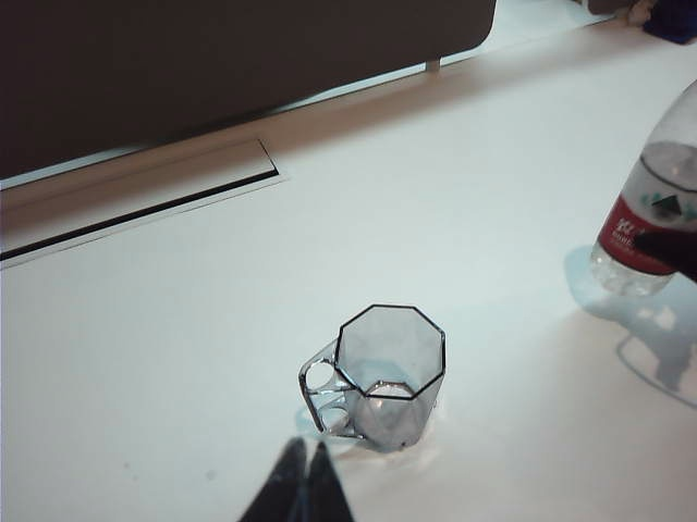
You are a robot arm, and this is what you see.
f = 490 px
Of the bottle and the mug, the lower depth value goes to the bottle.
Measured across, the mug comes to 8.8 centimeters.
